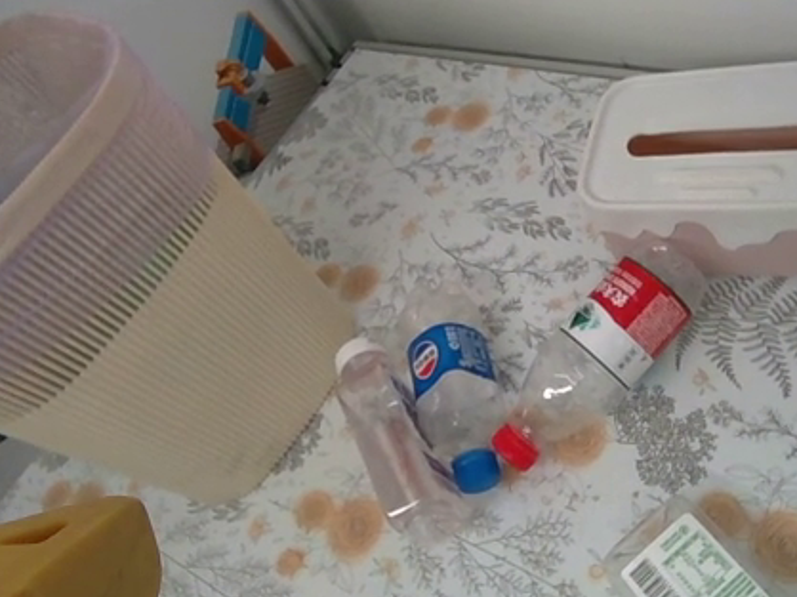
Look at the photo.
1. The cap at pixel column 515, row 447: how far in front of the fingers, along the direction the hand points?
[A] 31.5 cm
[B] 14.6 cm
[A] 31.5 cm
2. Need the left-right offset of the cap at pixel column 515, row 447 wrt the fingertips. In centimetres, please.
1.4 cm to the right
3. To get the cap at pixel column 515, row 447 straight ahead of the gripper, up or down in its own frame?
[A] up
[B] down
[B] down
